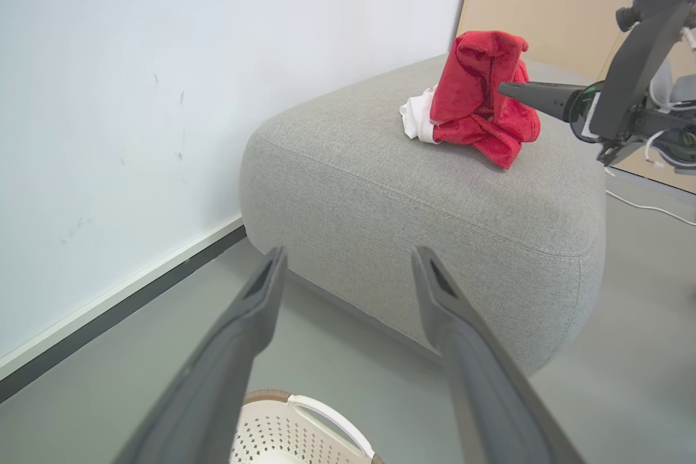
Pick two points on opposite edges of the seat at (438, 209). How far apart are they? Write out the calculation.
Actual size ≈ 51.9 cm
Opposite edges: (284, 111), (593, 307)
Size in pixels = √((593 − 284)² + (307 − 111)²) = 366 px
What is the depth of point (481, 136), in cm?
40.3
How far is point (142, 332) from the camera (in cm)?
54.9
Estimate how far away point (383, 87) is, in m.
0.60
